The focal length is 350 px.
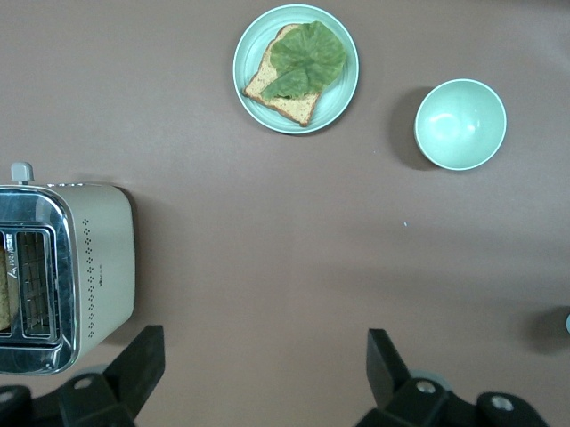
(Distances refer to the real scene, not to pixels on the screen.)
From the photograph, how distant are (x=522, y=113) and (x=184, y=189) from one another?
57.6 centimetres

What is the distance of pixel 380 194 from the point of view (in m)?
0.58

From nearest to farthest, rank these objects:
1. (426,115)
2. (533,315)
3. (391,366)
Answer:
(391,366) → (426,115) → (533,315)

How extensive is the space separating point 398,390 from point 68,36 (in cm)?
71.3

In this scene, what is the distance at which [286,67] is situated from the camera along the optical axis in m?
0.54

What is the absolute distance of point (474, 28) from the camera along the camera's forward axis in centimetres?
55.0

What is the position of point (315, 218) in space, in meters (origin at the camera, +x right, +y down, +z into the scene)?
(0.048, 0.002, 0.592)

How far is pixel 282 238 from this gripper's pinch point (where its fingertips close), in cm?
43.5

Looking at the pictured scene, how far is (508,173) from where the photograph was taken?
0.57m

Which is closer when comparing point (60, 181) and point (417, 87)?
point (417, 87)

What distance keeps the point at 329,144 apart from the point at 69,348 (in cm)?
48.4

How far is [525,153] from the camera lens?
0.57 meters

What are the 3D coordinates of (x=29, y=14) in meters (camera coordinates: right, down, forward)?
(-0.429, -0.338, 0.572)

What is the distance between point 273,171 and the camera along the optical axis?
586 millimetres

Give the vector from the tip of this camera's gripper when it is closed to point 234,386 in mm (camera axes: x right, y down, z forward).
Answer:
(-87, 249, 467)

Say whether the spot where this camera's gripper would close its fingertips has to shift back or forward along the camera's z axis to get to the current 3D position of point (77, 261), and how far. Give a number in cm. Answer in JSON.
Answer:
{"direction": "forward", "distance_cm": 27.7}

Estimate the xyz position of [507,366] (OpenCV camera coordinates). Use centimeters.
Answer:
(39.0, 26.6, 60.8)

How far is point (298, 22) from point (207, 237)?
38.5 centimetres

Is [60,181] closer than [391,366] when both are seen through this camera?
No

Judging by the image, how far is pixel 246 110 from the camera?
22.71 inches

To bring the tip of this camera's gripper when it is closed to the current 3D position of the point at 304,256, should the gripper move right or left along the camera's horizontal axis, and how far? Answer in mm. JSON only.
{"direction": "right", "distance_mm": 39}

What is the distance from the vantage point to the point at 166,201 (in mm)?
598

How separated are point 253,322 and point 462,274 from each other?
1.231 ft

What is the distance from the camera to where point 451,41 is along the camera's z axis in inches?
21.78

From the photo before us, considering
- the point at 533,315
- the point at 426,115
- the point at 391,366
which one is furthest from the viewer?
the point at 533,315

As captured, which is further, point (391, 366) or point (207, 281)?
point (207, 281)

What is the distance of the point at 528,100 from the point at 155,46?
2.037ft
